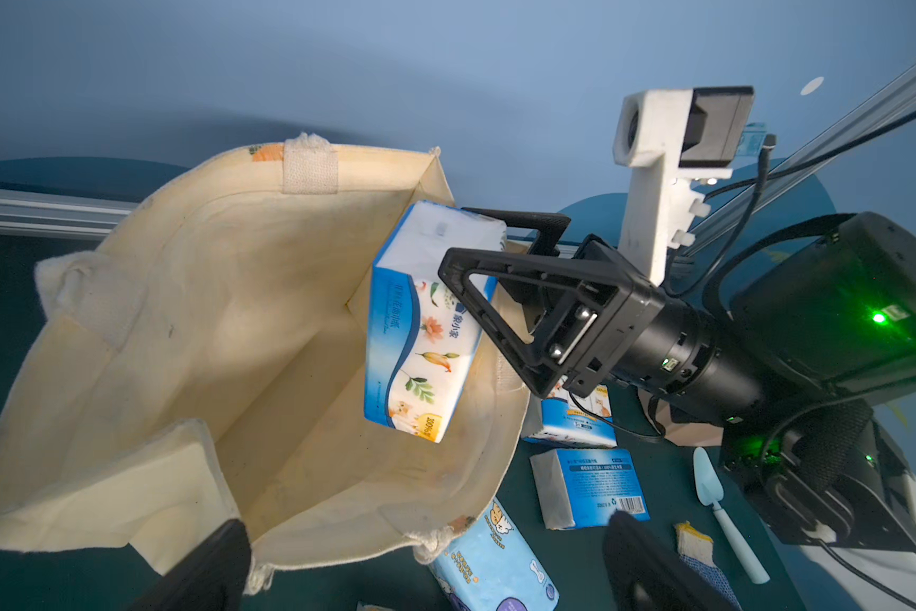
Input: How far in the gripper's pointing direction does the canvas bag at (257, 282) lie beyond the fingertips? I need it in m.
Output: 0.233
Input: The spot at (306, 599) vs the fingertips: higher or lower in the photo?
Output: Lower.
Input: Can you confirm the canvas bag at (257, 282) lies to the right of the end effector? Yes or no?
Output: No.
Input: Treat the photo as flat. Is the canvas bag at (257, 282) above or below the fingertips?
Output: Above.
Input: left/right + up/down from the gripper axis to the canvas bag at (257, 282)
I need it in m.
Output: 0.152 to the left and 0.036 down
